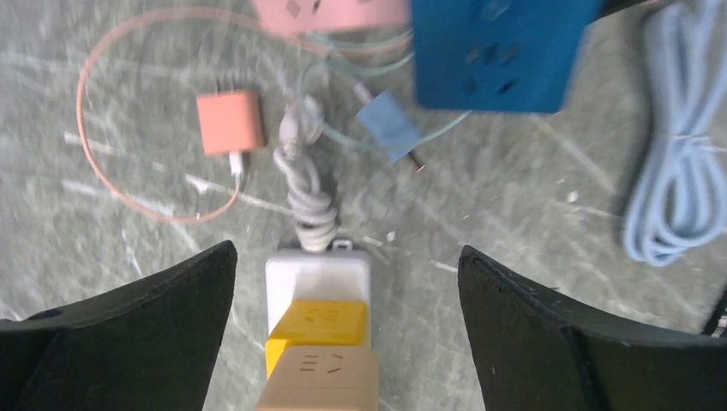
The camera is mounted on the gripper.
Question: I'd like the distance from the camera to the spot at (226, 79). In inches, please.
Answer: 11.5 inches.

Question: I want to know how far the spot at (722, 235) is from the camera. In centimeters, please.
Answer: 27.7 centimeters.

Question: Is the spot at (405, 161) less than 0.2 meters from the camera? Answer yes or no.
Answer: No.

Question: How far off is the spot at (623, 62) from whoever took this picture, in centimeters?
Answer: 26.5 centimeters.

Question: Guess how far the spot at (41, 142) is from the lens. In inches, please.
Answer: 12.3 inches.

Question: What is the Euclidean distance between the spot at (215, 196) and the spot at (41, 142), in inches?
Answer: 6.2 inches.

